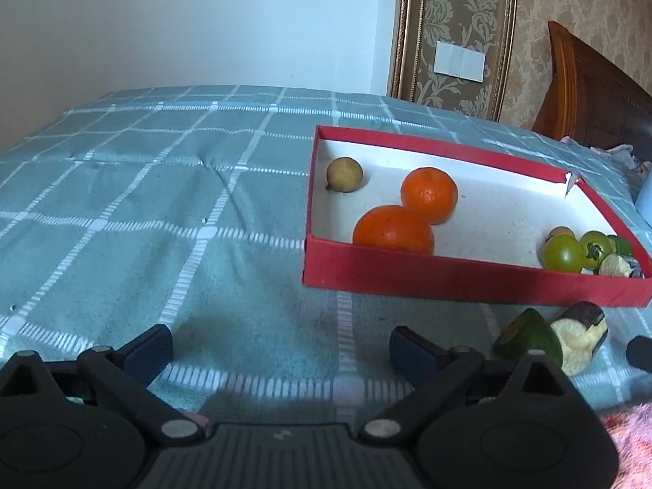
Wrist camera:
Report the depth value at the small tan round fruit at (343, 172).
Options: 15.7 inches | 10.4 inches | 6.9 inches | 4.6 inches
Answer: 10.4 inches
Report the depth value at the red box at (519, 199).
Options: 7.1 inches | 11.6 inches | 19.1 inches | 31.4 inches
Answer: 11.6 inches
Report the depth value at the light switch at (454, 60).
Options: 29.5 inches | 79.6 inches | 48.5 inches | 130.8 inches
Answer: 29.5 inches
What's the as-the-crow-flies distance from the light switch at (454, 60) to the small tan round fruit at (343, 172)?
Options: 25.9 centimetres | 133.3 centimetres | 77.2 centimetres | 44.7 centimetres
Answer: 77.2 centimetres
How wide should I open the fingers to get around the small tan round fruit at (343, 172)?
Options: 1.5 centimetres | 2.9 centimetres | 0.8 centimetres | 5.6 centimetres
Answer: 2.9 centimetres
